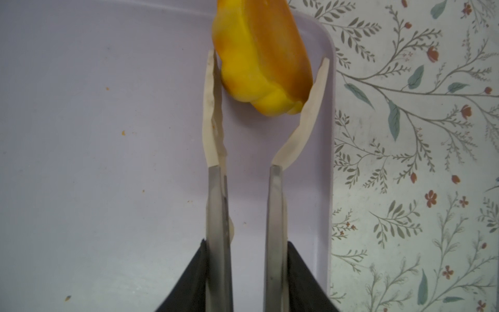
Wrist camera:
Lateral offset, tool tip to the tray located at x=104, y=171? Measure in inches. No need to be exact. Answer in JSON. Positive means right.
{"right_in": -4}
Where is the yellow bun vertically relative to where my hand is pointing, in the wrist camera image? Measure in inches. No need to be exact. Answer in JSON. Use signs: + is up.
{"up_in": 4}
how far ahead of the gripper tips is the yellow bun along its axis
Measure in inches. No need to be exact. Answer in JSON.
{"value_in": 2}
